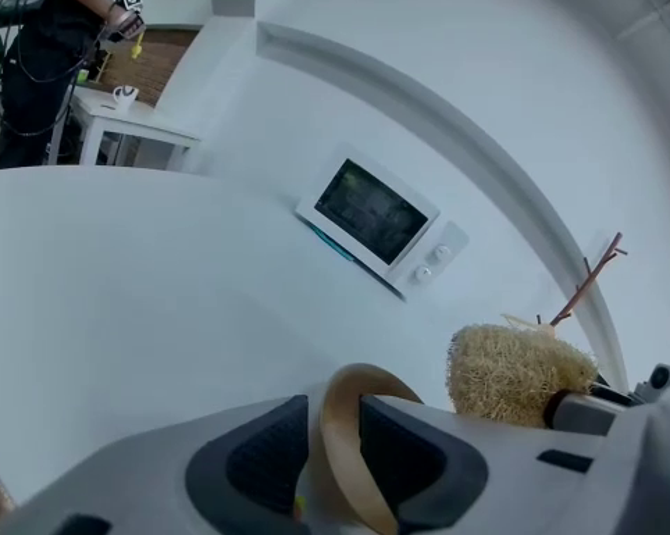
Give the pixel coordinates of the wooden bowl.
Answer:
[367, 373]

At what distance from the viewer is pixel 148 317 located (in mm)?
115

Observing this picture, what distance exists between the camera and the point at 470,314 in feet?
3.248

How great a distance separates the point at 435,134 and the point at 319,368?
1119 mm

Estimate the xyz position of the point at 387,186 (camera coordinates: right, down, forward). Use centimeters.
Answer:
(13.4, -21.1, 52.8)

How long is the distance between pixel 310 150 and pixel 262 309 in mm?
1013

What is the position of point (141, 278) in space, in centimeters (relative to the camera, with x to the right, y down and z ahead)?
(-15.7, 0.4, 13.4)

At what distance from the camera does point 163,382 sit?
9.0 cm

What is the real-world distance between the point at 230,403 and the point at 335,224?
0.511m

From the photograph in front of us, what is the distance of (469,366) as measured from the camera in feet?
0.305

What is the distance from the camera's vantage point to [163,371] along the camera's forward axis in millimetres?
95

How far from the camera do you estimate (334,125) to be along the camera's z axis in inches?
37.49

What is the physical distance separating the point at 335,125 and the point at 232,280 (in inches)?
40.70

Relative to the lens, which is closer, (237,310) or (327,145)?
(237,310)

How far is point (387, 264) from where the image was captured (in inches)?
22.18

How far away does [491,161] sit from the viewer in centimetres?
83.2

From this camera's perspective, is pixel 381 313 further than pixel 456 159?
No

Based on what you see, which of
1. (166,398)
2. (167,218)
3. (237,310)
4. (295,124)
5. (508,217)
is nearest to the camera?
(166,398)
